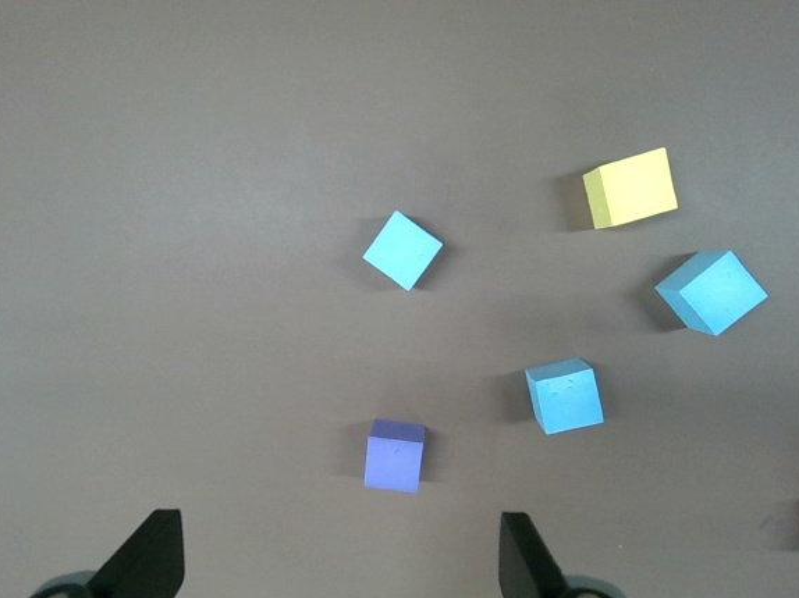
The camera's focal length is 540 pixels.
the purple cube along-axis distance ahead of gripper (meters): 0.420
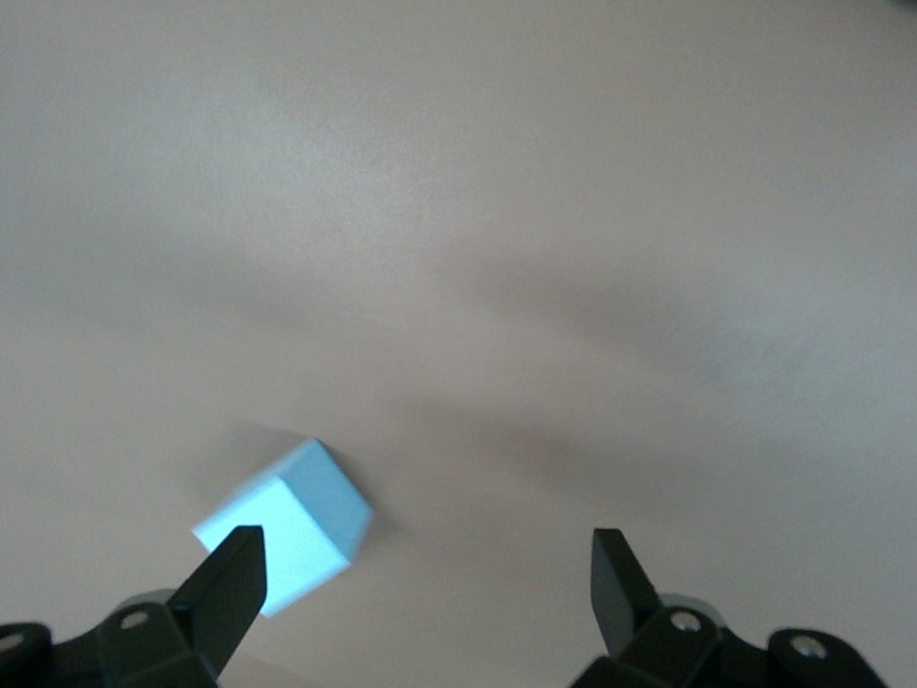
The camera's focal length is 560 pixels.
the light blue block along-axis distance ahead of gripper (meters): 0.123
